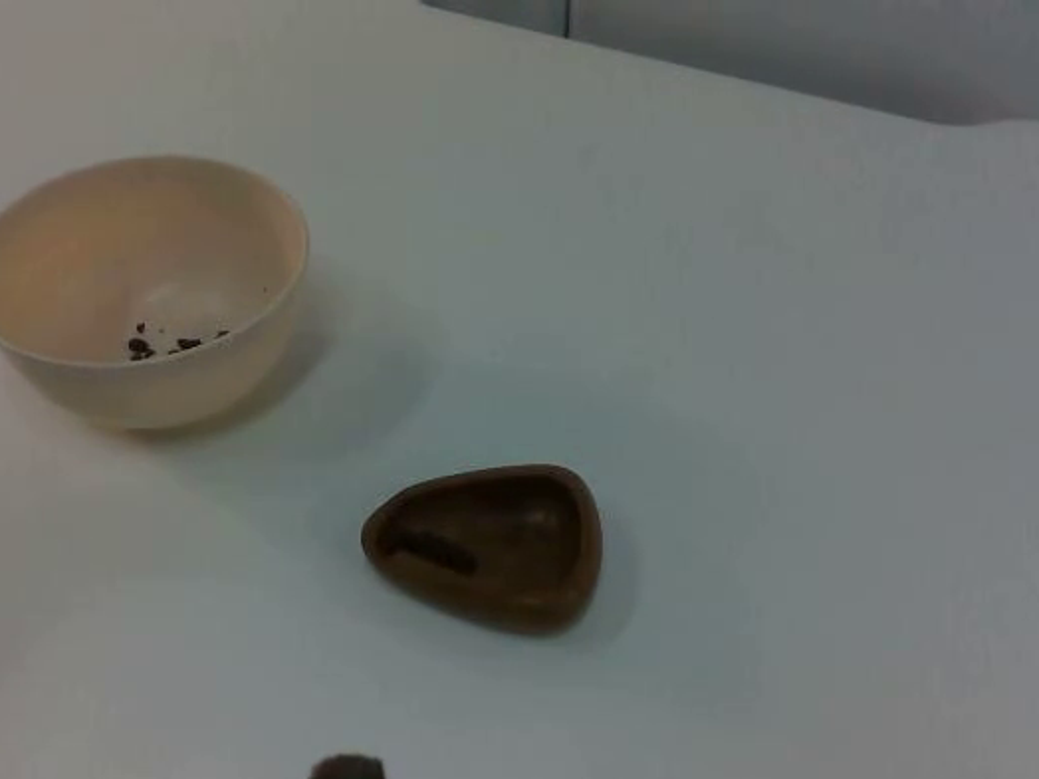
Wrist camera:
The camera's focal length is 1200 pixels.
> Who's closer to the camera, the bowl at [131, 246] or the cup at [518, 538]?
The cup
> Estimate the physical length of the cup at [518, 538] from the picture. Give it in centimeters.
About 9.4 centimetres
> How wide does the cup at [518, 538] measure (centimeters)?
About 6.4 centimetres
